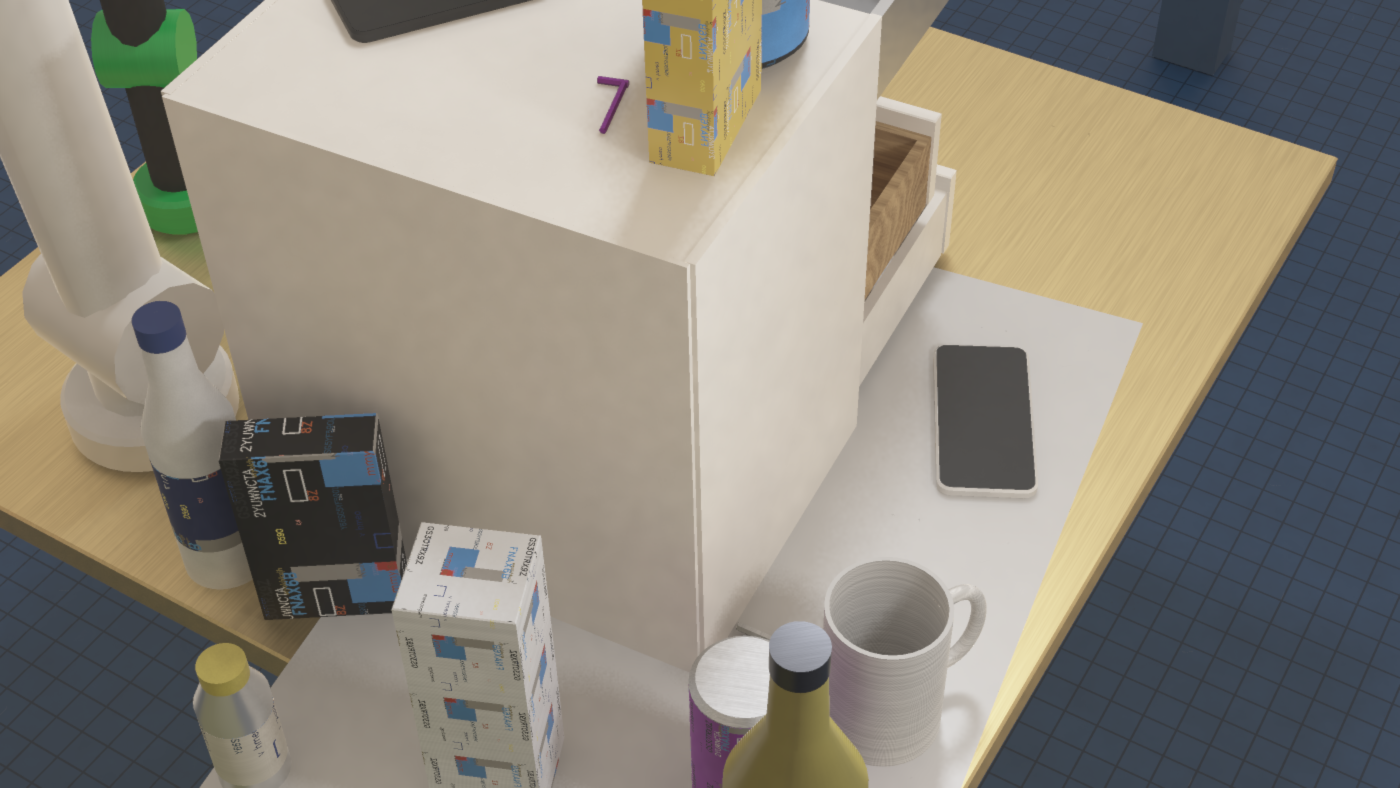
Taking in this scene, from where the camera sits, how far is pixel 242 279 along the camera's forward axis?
1210mm

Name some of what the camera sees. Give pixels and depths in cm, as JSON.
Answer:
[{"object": "mug", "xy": [893, 623], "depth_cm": 123.4}, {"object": "bottle", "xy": [239, 720], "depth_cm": 115.4}]

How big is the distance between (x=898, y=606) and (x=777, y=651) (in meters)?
0.32

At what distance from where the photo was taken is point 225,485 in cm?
120.9

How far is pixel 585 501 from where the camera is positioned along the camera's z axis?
1.20 meters

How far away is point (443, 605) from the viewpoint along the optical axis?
3.470 feet

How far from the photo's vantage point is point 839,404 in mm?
1364

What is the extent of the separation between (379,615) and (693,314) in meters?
0.40

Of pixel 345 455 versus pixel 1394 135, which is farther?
pixel 1394 135

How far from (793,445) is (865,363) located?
17.3 centimetres

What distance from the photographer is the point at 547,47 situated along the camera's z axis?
1.15 meters

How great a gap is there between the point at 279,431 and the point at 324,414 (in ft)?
0.21

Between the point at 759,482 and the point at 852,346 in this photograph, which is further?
the point at 852,346

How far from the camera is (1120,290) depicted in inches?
60.10

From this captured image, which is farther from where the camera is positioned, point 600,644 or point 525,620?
point 600,644

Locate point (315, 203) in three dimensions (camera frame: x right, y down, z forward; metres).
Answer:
(-0.225, -0.112, 1.123)

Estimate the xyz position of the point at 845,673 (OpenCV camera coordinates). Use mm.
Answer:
(89, 170, 1166)

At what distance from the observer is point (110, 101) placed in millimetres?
2719
